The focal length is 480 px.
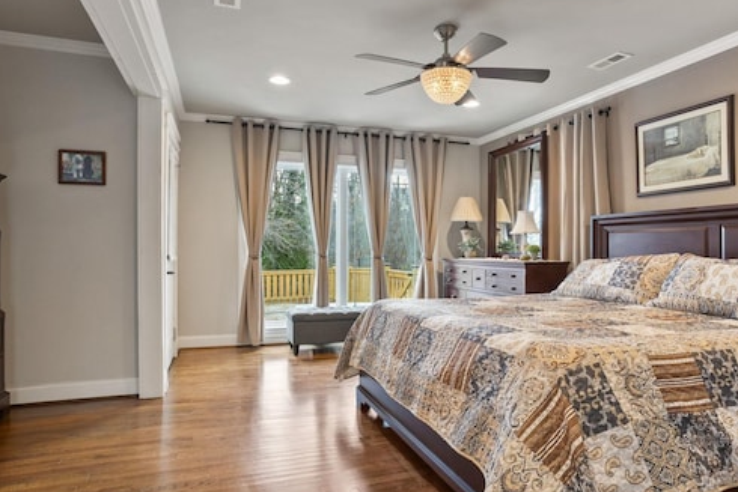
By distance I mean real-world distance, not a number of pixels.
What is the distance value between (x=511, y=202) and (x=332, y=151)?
7.04 feet

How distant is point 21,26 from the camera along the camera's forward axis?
323 centimetres

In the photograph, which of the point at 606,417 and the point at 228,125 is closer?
the point at 606,417

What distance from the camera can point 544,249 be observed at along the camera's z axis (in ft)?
15.7

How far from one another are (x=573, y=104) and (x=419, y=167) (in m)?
1.98

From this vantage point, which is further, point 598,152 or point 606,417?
point 598,152

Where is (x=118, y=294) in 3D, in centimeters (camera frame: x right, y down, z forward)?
(-180, 35, 358)

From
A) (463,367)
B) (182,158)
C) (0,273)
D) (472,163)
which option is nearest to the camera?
(463,367)

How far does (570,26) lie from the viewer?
3.00 meters

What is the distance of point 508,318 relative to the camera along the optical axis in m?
2.30

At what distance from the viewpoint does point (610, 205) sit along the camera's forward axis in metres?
4.07

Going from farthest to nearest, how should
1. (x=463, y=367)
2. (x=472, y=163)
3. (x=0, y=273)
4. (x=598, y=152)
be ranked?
(x=472, y=163) → (x=598, y=152) → (x=0, y=273) → (x=463, y=367)

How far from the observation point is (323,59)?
3.66m

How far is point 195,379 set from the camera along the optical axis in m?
4.05

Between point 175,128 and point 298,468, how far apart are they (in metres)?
3.59

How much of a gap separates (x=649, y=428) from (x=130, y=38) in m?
3.03

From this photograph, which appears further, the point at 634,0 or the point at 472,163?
the point at 472,163

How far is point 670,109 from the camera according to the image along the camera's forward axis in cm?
355

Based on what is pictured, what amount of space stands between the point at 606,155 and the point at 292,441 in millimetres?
3410

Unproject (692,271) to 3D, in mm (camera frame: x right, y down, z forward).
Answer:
(1834, 146, 2615)

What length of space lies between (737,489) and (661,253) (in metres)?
2.09

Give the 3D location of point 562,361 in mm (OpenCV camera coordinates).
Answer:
(615, 368, 1482)

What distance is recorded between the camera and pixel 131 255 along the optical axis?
361 centimetres
